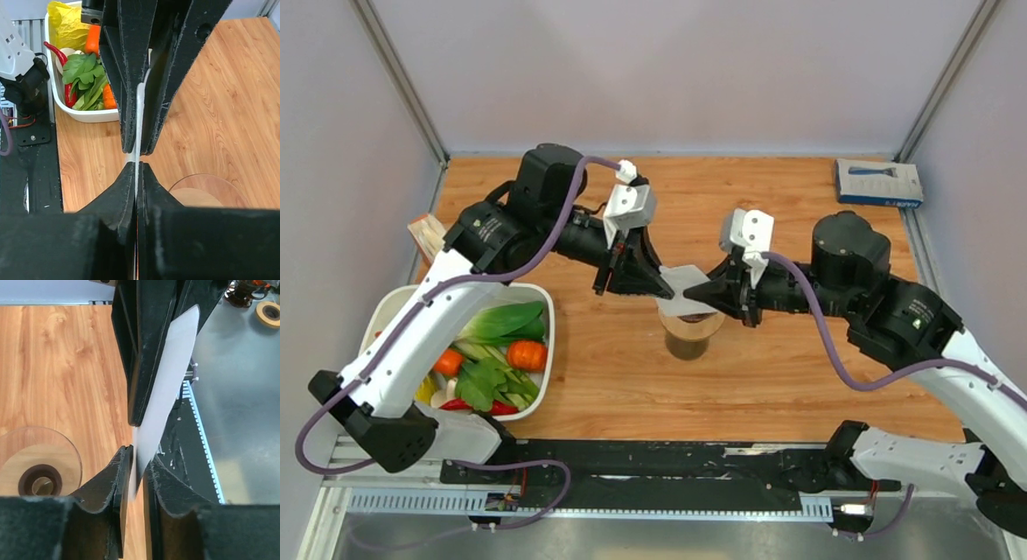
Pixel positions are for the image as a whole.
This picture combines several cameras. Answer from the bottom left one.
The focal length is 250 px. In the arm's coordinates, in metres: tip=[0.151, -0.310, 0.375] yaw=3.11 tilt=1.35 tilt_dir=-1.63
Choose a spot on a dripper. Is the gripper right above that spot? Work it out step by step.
Dripper: at (29, 470)
Spot straight below the gripper: (135, 451)
Gap right in the image ≈ -0.127 m
Gap up in the image ≈ 0.044 m, after correcting for the viewing angle (in raw pixels, the point is below the landing spot)
Image right, in the arm's axes = (cos(yaw), sin(yaw)) = (cos(3.11), sin(3.11)) = (-1.000, 0.032)
Image up, in the arm's axes = (-sin(yaw), cos(yaw)) = (-0.032, -1.000)
Move = gap right × image right + gap up × image up = -0.127 × (-1.000, 0.032) + 0.044 × (-0.032, -1.000) = (0.126, -0.048) m
Goal = tip + move = (0.151, -0.310) + (0.126, -0.048) = (0.277, -0.358) m
Distance to move = √(0.126² + (-0.048)²) = 0.135 m
Lined up (within 0.02 m)? 0.135 ≥ 0.02, so no
